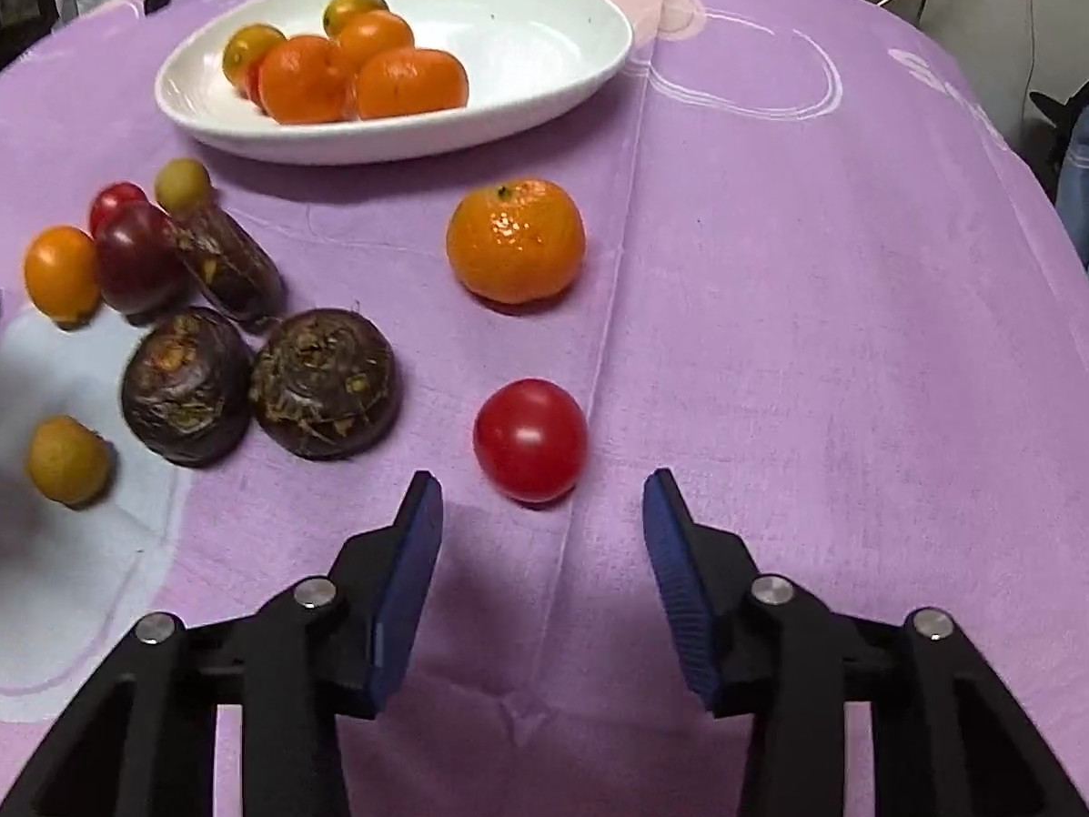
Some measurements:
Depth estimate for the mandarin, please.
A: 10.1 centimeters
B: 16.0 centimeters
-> B
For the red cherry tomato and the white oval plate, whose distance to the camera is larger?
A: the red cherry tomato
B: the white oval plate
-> B
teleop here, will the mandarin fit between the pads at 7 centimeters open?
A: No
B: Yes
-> B
